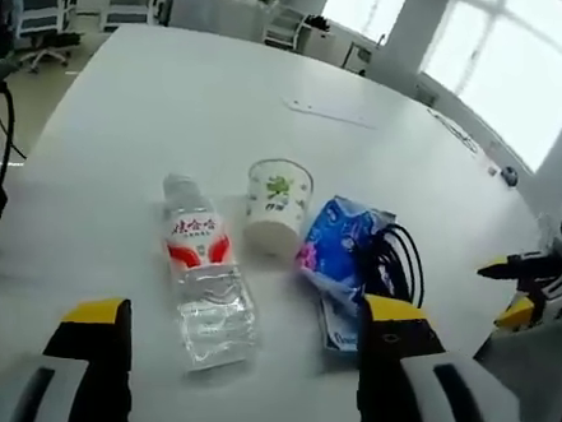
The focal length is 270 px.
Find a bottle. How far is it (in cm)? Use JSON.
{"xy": [216, 307], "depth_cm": 17.1}
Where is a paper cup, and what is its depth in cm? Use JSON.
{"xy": [281, 185], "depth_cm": 25.7}
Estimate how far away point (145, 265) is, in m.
0.216
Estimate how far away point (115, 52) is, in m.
0.558
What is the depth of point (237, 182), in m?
0.333
